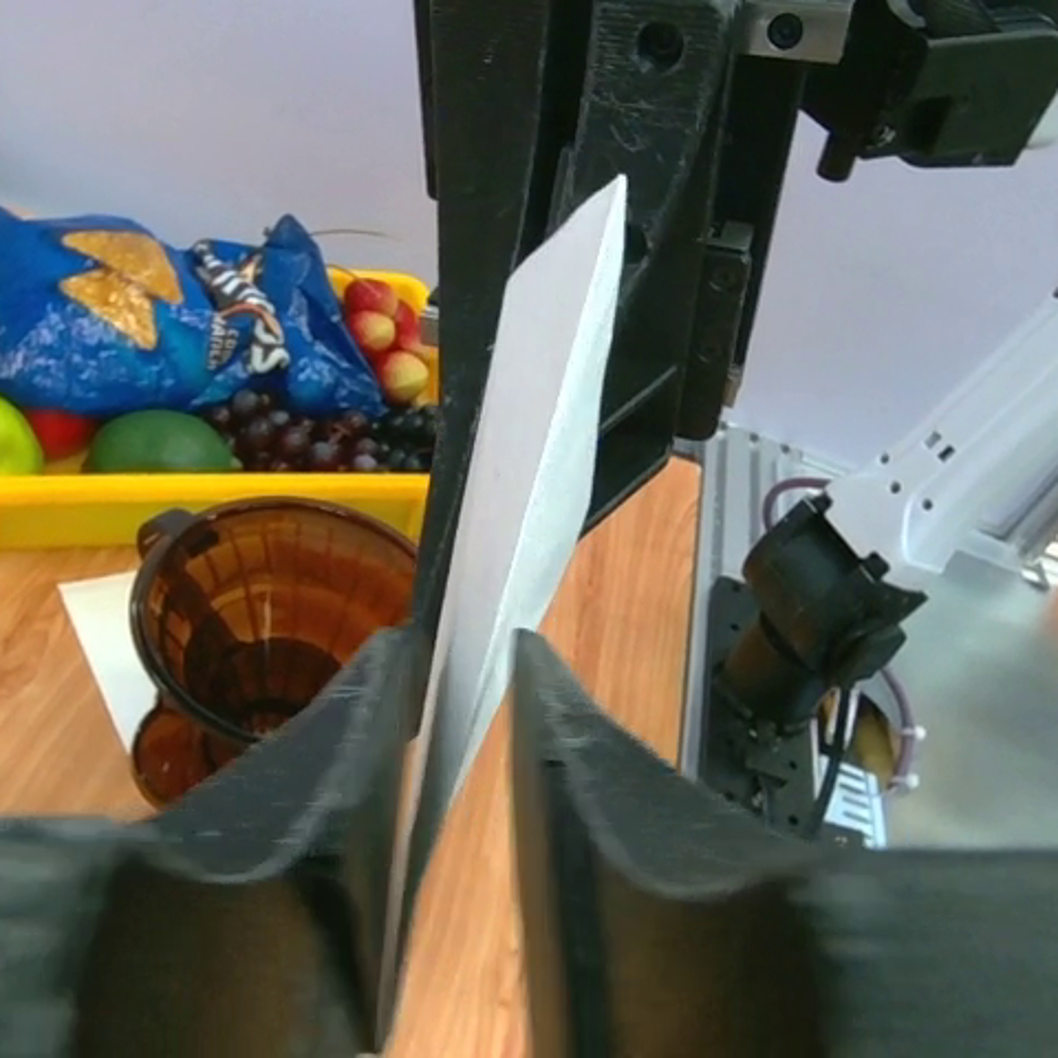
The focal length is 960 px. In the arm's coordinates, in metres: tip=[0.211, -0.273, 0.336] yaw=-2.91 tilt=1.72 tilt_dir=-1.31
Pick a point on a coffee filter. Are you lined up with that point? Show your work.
Coffee filter: pixel (534, 422)
Going straight down, the gripper lands at: (455, 649)
Gap right in the picture ~ 0.003 m
Gap up in the picture ~ 0.008 m
Picture right, in the arm's axes = (cos(yaw), sin(yaw)) = (cos(-2.91), sin(-2.91)) = (-0.973, -0.230)
Picture up, in the arm's axes = (-sin(yaw), cos(yaw)) = (0.230, -0.973)
Move = gap right * picture right + gap up * picture up = 0.003 * (-0.973, -0.230) + 0.008 * (0.230, -0.973) = (-0.001, -0.008) m
New position = tip + move = (0.211, -0.273) + (-0.001, -0.008) = (0.210, -0.281) m
Length of the move = sqrt((-0.001)**2 + (-0.008)**2) = 0.008 m
Lined up (within 0.02 m)? 0.008 < 0.02, so yes
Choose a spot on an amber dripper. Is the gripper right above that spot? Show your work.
Amber dripper: pixel (272, 607)
Going straight down, the gripper lands at: (455, 649)
Gap right in the picture ~ -0.035 m
Gap up in the picture ~ 0.142 m
Picture right, in the arm's axes = (cos(yaw), sin(yaw)) = (cos(-2.91), sin(-2.91)) = (-0.973, -0.230)
Picture up, in the arm's axes = (-sin(yaw), cos(yaw)) = (0.230, -0.973)
Move = gap right * picture right + gap up * picture up = -0.035 * (-0.973, -0.230) + 0.142 * (0.230, -0.973) = (0.067, -0.130) m
New position = tip + move = (0.211, -0.273) + (0.067, -0.130) = (0.278, -0.403) m
Length of the move = sqrt(0.067**2 + (-0.130)**2) = 0.146 m
Lined up (within 0.02 m)? 0.146 >= 0.02, so no
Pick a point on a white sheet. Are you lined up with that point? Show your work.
White sheet: pixel (106, 629)
Going straight down, the gripper lands at: (455, 649)
Gap right in the picture ~ -0.128 m
Gap up in the picture ~ 0.255 m
Picture right, in the arm's axes = (cos(yaw), sin(yaw)) = (cos(-2.91), sin(-2.91)) = (-0.973, -0.230)
Picture up, in the arm's axes = (-sin(yaw), cos(yaw)) = (0.230, -0.973)
Move = gap right * picture right + gap up * picture up = -0.128 * (-0.973, -0.230) + 0.255 * (0.230, -0.973) = (0.183, -0.219) m
New position = tip + move = (0.211, -0.273) + (0.183, -0.219) = (0.394, -0.492) m
Length of the move = sqrt(0.183**2 + (-0.219)**2) = 0.285 m
Lined up (within 0.02 m)? 0.285 >= 0.02, so no
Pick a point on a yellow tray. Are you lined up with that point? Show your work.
Yellow tray: pixel (20, 514)
Going straight down, the gripper lands at: (455, 649)
Gap right in the picture ~ -0.184 m
Gap up in the picture ~ 0.293 m
Picture right, in the arm's axes = (cos(yaw), sin(yaw)) = (cos(-2.91), sin(-2.91)) = (-0.973, -0.230)
Picture up, in the arm's axes = (-sin(yaw), cos(yaw)) = (0.230, -0.973)
Move = gap right * picture right + gap up * picture up = -0.184 * (-0.973, -0.230) + 0.293 * (0.230, -0.973) = (0.246, -0.243) m
New position = tip + move = (0.211, -0.273) + (0.246, -0.243) = (0.457, -0.516) m
Length of the move = sqrt(0.246**2 + (-0.243)**2) = 0.346 m
Lined up (within 0.02 m)? 0.346 >= 0.02, so no
